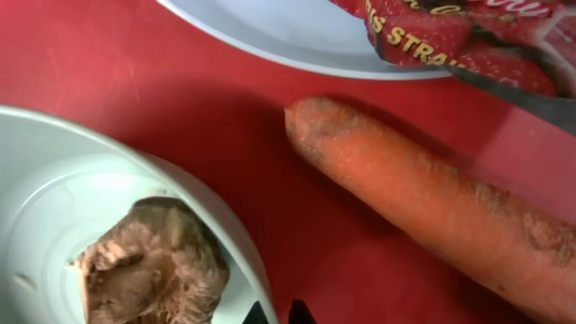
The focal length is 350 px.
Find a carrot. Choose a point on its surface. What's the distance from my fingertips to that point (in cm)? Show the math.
Where the fingertips would meet: at (280, 317), depth ≈ 9.5 cm
Carrot: at (546, 263), depth ≈ 8.8 cm
Forward = object depth - fingertip depth = 8.8 - 9.5 = -0.7 cm
Right of the fingertips ≈ 6.8 cm
Down from the fingertips ≈ -1.6 cm
Distance = sqrt(forward^2 + right^2 + down^2) = sqrt((-0.7)^2 + 6.8^2 + (-1.6)^2) = 7.0 cm
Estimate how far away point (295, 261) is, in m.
0.116
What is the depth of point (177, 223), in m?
0.087
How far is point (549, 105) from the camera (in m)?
0.065
